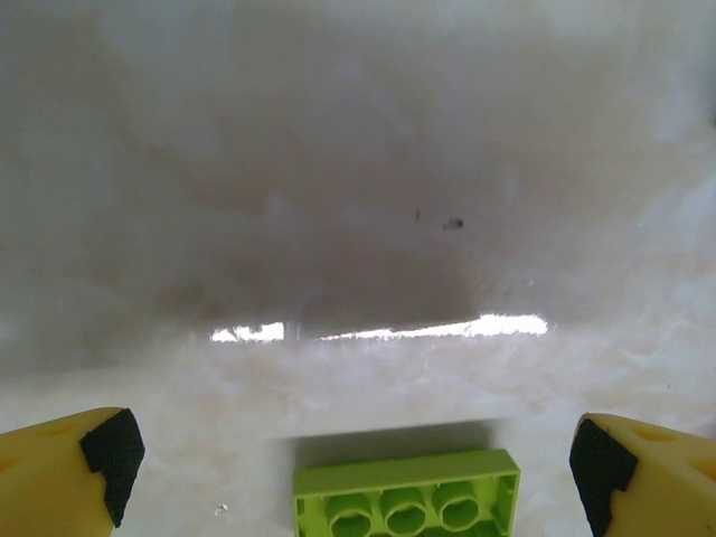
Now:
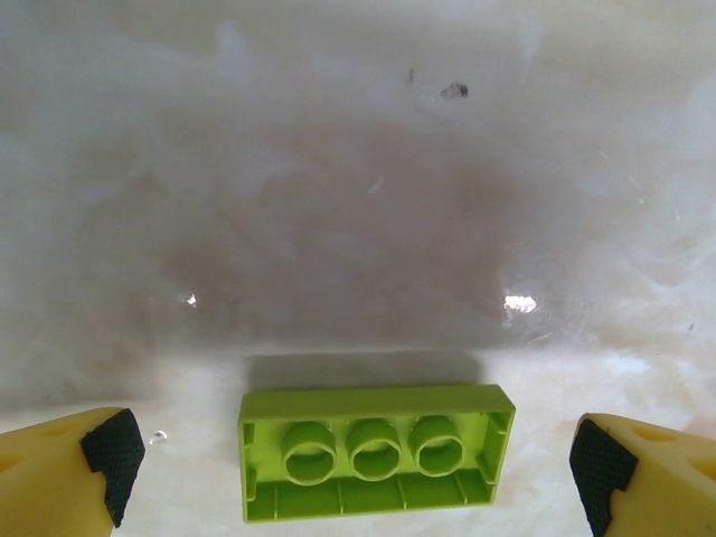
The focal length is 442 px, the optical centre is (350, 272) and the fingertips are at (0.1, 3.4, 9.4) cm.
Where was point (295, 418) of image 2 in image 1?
[337, 491]
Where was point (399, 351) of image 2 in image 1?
[420, 426]
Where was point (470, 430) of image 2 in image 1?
[484, 490]
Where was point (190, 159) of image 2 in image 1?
[246, 292]
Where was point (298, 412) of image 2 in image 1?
[339, 486]
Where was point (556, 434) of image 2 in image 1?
[559, 484]
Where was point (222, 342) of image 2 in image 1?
[273, 429]
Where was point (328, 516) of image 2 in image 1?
out of view
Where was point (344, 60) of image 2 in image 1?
[364, 210]
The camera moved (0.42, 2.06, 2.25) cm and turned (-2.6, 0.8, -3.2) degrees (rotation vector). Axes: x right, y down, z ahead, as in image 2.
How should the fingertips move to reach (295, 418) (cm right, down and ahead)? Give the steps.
In image 1: (337, 491)
Lens distortion: small
Without the rotation = (337, 491) rotated by (2.6, -0.8, 3.2) degrees = (320, 465)
Disparity in y = 465 - 418 = 47 px
Pixels from centre = 465 - 272 = 193 px
Depth = (focal length * move down - pixels from centre * move ahead) / disparity = (442 * 2.06 - 193 * 2.25) / 47 = (910.52 - 434.25) / 47 = 476.27 / 47 = 10.1 cm
Right of the camera = (x - centre x) * depth / focal length = (295 - 350) * 10.1 / 442 = -1.3 cm
Down from the camera = (y - centre y) * depth / focal length = (418 - 272) * 10.1 / 442 = 3.3 cm
From the fingertips = (right, down, depth) - fingertips = (-1.3, 3.3, 10.1) - (0.1, 3.4, 9.4) = (-1.4, -0.1, 0.7) cm
Between the fingers? maybe
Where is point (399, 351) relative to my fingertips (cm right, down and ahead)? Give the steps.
In image 1: (420, 426)
Lens distortion: small
Without the rotation = (420, 426) rotated by (2.6, -0.8, 3.2) degrees = (405, 407)
Disparity in y = 407 - 351 = 56 px
Pixels from centre = 407 - 272 = 135 px
Depth = (focal length * move down - pixels from centre * move ahead) / disparity = (442 * 2.06 - 135 * 2.25) / 56 = (910.52 - 303.75) / 56 = 606.77 / 56 = 10.8 cm
Right of the camera = (x - centre x) * depth / focal length = (399 - 350) * 10.8 / 442 = 1.2 cm
Down from the camera = (y - centre y) * depth / focal length = (351 - 272) * 10.8 / 442 = 1.9 cm
From the fingertips = (right, down, depth) - fingertips = (1.2, 1.9, 10.8) - (0.1, 3.4, 9.4) = (1.1, -1.5, 1.4) cm
Between the fingers? no
